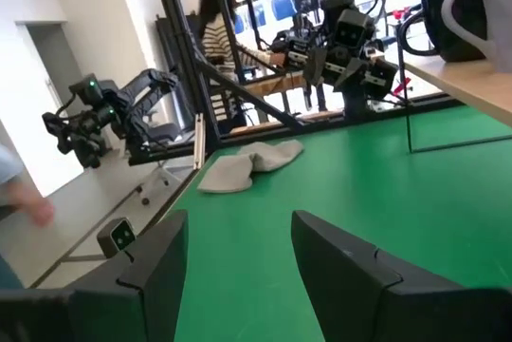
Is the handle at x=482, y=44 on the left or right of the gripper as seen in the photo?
right
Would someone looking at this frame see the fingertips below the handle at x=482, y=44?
yes
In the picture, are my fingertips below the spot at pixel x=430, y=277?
no
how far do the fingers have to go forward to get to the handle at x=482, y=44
20.9 cm
